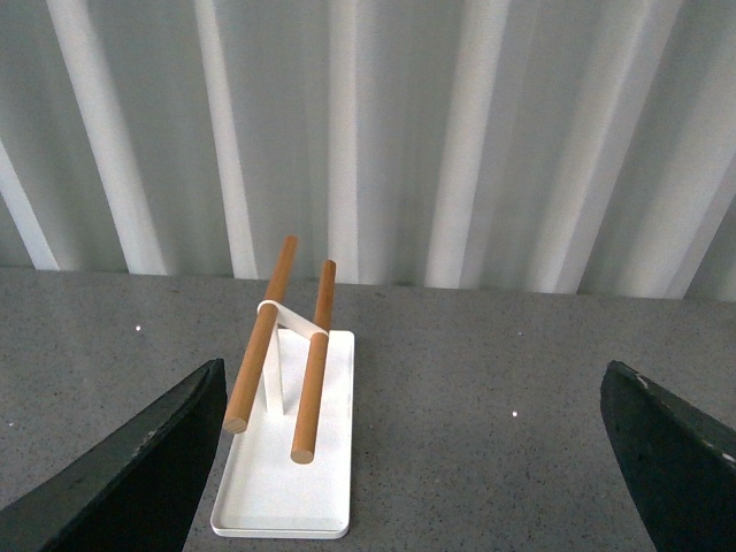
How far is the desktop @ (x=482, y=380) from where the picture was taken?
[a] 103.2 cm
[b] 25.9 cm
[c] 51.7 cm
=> [c] 51.7 cm
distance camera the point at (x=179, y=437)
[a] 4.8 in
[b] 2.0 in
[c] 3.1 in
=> [c] 3.1 in
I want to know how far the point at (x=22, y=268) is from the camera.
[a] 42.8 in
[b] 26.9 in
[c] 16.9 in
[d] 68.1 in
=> [b] 26.9 in
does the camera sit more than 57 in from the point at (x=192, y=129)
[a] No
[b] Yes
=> [a] No
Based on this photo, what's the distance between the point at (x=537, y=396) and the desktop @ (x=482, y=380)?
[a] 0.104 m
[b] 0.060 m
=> [b] 0.060 m
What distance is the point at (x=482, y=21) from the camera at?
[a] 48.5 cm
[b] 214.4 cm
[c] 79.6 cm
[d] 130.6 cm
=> [a] 48.5 cm
